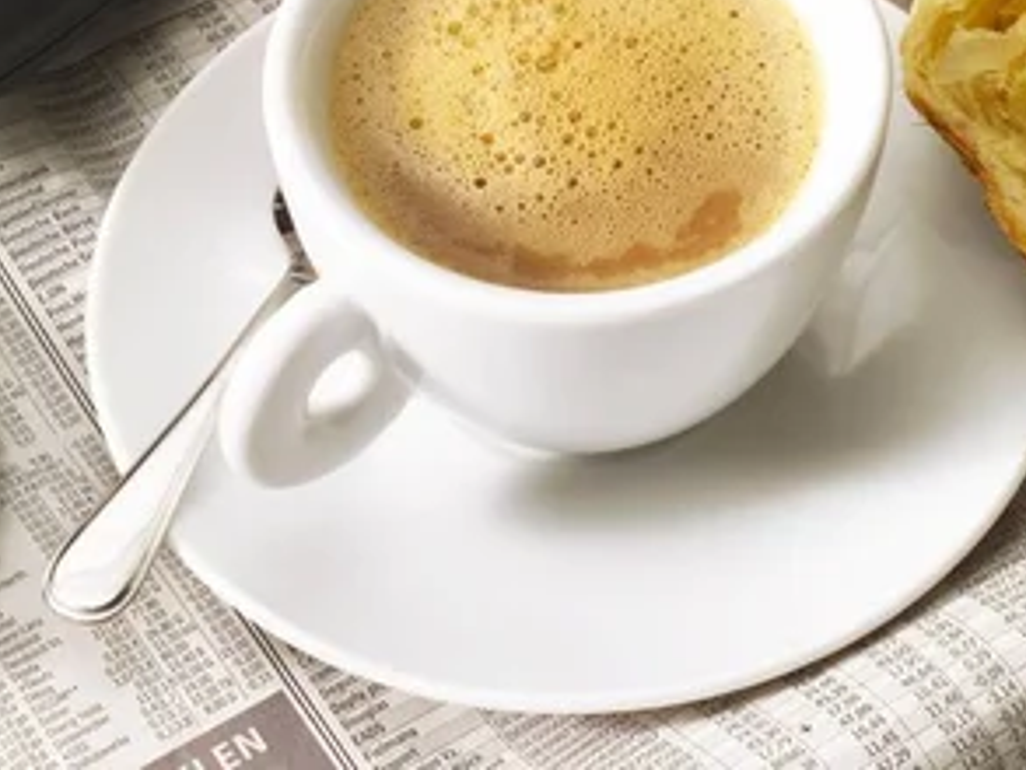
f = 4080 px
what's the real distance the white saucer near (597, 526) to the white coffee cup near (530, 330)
5 centimetres

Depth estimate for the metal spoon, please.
59 centimetres

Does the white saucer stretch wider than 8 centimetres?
Yes

